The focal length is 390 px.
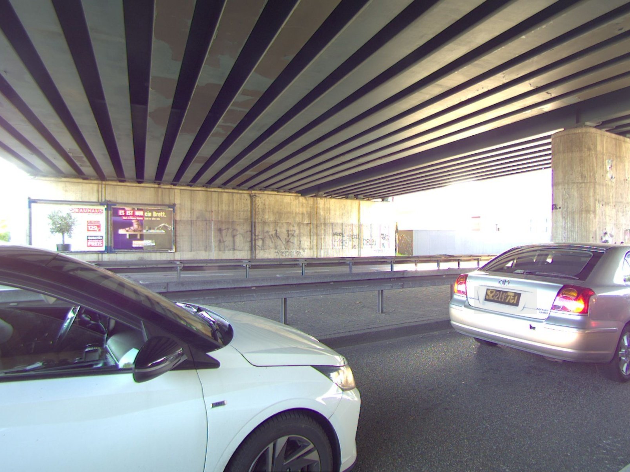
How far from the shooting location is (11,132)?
14868 mm

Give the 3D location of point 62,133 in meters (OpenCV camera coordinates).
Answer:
(-9.19, -3.58, 13.70)

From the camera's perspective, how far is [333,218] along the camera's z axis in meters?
31.3

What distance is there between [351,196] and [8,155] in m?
22.8

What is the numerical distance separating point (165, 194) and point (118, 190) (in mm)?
2726

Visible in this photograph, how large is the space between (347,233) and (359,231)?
1334mm

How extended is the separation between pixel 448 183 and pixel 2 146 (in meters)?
26.1

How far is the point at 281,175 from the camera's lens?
23865mm

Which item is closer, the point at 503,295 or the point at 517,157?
the point at 503,295

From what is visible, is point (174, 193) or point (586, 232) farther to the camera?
point (174, 193)

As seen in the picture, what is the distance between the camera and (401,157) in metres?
21.5

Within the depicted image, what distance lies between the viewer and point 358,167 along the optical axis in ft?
69.9

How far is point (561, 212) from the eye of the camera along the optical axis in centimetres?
1273

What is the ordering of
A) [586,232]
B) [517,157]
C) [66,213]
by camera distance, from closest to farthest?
1. [586,232]
2. [517,157]
3. [66,213]

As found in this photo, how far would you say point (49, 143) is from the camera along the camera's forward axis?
16.7 meters

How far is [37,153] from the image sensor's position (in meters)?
18.5

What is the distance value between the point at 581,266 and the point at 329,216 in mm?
26891

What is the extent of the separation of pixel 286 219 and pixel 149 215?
32.0ft

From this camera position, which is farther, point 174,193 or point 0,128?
point 174,193

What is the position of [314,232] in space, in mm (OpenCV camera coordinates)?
(-87, -249, 30360)

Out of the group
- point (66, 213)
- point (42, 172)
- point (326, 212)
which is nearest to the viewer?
point (66, 213)

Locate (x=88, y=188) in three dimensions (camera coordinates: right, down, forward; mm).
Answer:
(-13084, -2668, 21834)

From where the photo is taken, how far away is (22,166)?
20108 millimetres
